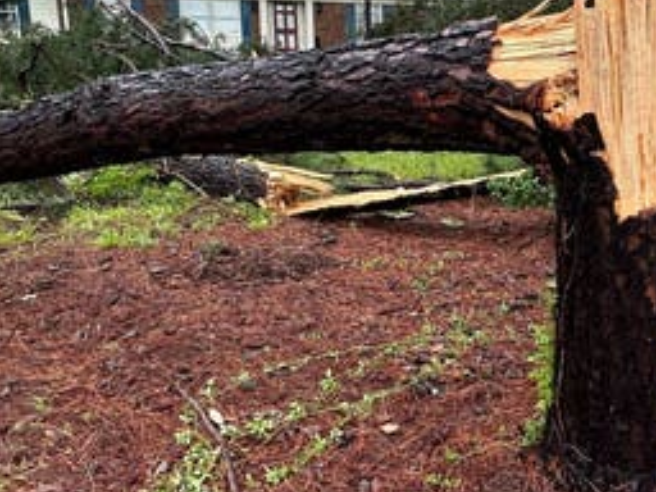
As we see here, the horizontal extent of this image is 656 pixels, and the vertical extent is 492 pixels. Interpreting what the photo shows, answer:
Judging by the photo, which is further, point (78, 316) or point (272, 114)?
point (78, 316)

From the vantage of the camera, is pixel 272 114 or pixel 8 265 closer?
pixel 272 114

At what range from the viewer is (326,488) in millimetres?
1790

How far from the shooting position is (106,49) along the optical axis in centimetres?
564

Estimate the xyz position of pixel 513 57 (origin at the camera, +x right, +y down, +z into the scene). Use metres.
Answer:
(0.43, -0.43, 1.47)

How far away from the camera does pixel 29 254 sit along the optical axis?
4.30m

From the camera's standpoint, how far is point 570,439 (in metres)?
1.59

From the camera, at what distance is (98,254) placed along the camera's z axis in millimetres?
4183

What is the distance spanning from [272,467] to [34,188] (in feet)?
15.4

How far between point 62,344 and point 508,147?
2015mm

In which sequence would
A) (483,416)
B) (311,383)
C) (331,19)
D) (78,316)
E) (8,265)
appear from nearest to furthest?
(483,416)
(311,383)
(78,316)
(8,265)
(331,19)

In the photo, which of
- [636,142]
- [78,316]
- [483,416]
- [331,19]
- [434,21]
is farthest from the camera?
[331,19]

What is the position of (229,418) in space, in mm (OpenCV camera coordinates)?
(-261, 509, 2172)

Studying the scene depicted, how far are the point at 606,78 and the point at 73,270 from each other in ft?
10.5

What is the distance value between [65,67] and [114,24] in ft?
2.77

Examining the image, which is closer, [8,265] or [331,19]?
[8,265]

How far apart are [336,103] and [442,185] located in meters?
2.85

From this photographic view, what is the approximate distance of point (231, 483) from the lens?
1846 millimetres

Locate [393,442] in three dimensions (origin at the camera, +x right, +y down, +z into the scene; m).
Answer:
(0.20, 0.54, 1.92)

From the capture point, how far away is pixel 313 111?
192 cm

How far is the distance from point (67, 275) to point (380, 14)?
19.3 metres

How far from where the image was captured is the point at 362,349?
2.53 metres

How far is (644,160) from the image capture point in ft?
4.32
